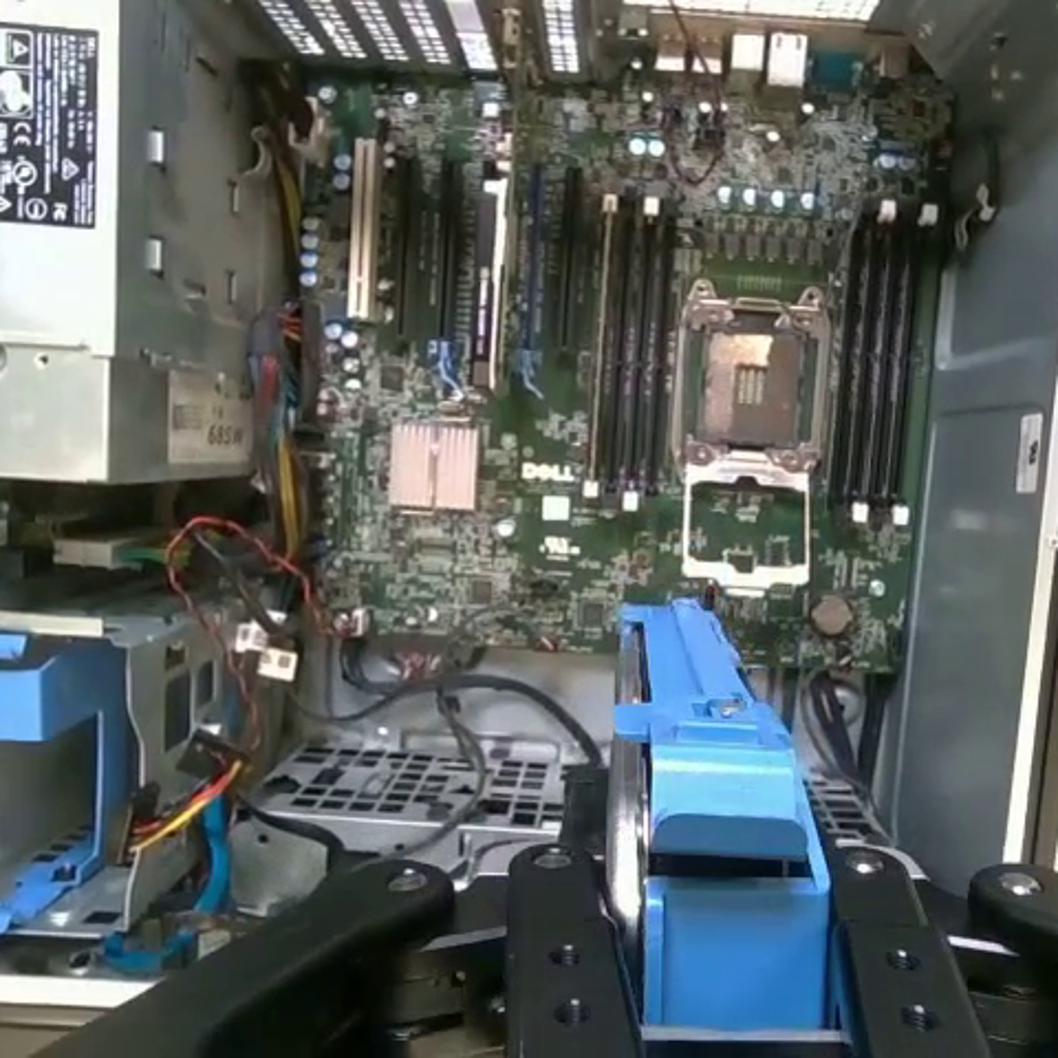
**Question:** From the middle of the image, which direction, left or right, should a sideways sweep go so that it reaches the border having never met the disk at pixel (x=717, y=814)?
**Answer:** left

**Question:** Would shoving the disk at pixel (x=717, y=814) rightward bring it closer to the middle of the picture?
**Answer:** no

